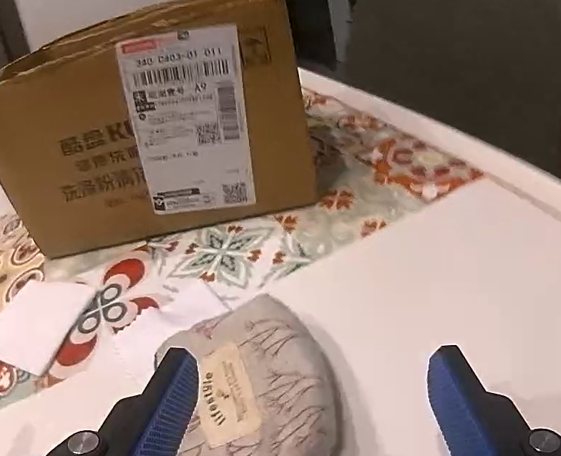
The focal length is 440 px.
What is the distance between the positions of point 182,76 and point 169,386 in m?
0.202

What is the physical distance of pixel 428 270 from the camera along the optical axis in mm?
243

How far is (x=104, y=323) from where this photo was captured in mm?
259

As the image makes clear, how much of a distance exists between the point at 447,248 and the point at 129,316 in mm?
201

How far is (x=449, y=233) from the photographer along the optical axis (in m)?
0.264

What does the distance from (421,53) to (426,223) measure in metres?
0.293

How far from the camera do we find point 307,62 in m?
3.277

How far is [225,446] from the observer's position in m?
0.169

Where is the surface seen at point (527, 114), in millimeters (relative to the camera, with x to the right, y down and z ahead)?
(230, -108, 358)

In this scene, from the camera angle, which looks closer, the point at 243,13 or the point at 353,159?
the point at 243,13

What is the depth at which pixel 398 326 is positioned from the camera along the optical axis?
8.48 inches

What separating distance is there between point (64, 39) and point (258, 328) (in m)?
0.336

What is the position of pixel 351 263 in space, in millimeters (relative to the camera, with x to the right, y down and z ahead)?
(42, 21, 261)

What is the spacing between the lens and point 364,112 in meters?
0.435

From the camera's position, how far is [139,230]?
1.038 ft

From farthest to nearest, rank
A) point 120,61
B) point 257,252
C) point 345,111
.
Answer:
point 345,111 → point 257,252 → point 120,61

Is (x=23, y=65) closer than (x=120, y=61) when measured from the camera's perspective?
No

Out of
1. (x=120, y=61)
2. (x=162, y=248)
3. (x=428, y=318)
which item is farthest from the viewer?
(x=162, y=248)

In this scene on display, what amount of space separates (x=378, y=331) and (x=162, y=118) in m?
0.180

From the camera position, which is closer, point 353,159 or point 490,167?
point 490,167

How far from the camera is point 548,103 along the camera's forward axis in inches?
13.27

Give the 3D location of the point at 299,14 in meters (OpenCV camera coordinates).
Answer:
(0.123, -1.619, 3.079)

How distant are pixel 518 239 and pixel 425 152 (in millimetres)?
127
